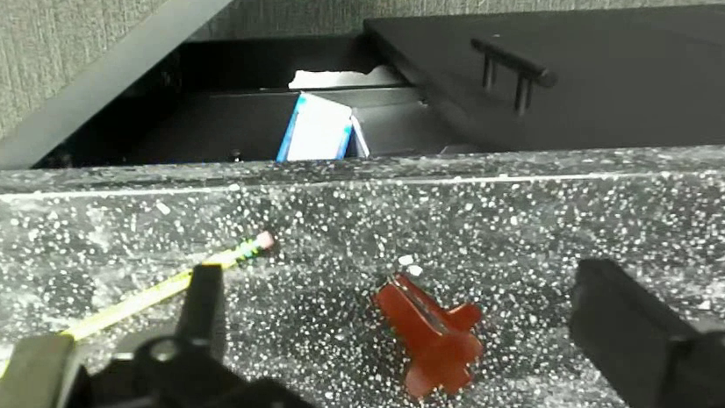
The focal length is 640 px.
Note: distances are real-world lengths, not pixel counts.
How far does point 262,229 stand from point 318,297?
1.81 inches

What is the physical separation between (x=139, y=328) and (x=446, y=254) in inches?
6.20

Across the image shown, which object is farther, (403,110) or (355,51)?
(355,51)

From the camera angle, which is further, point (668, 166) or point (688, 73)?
point (688, 73)

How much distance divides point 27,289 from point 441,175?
20.8cm

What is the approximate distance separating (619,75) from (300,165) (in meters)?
0.387

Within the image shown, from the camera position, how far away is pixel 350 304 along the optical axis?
323 mm

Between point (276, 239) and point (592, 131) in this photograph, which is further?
point (592, 131)

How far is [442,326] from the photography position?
0.979 feet

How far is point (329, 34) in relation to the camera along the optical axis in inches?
43.35

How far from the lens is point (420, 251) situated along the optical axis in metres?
0.318

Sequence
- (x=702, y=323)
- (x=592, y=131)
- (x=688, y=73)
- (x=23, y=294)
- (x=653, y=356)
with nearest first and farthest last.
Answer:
(x=653, y=356) → (x=23, y=294) → (x=702, y=323) → (x=592, y=131) → (x=688, y=73)

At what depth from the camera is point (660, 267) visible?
336 millimetres

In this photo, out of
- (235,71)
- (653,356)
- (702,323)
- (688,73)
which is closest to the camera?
(653,356)

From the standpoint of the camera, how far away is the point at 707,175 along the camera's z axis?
320 millimetres

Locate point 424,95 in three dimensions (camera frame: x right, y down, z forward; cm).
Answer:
(5.9, -10.6, 64.3)

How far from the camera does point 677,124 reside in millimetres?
440

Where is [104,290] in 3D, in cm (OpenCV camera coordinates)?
(-12.7, 4.3, 30.4)

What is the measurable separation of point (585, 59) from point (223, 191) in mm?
502

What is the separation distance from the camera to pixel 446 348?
289mm

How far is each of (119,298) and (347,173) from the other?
12.8 centimetres

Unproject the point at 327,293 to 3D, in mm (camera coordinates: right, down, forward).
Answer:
(-18, 45, 319)

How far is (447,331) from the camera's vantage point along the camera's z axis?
29.3cm
